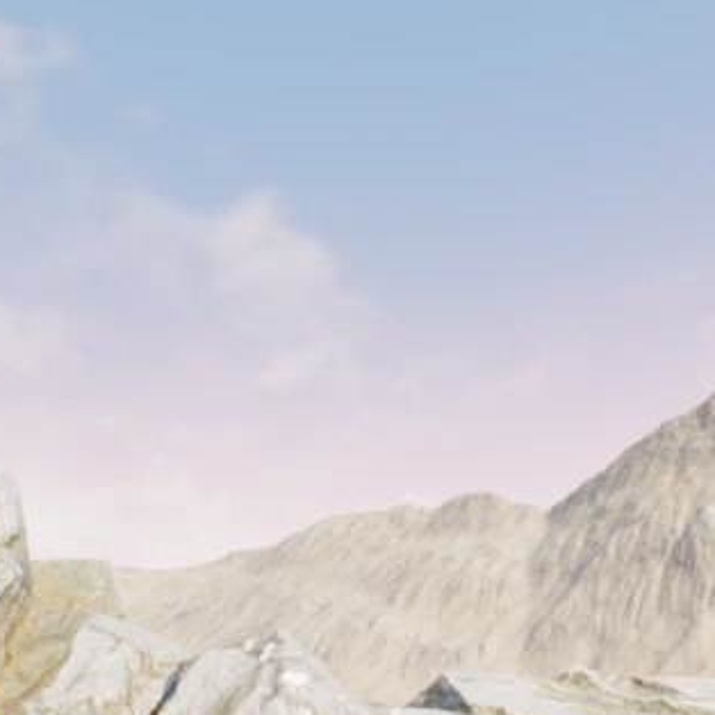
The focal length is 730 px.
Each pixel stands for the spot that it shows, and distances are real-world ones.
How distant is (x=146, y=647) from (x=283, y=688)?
5261mm

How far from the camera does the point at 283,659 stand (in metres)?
20.5

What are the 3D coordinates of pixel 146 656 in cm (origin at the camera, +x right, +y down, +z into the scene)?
(-596, 856, 2227)

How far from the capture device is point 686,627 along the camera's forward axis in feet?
219

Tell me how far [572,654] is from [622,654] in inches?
227

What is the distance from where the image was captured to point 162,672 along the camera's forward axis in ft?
72.9

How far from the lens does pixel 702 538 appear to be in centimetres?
7512

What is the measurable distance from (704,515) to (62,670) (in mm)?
74824

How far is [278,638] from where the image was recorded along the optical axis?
2142 centimetres

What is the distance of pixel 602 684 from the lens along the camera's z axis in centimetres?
3128

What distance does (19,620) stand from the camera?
21.4m

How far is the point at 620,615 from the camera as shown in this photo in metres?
73.9

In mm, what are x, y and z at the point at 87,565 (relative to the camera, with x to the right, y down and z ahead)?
(-9623, 7433, 27810)

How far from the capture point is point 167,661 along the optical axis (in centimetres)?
2263

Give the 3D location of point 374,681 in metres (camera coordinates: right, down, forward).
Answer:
(2.30, 34.79, 81.73)

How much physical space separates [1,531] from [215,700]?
26.5 feet
